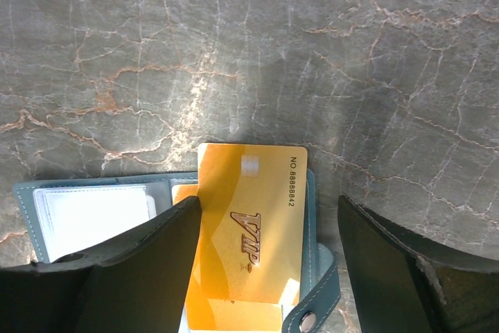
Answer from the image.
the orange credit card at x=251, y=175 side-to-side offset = Left by 0.8 centimeters
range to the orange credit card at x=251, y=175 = 14.6 centimeters
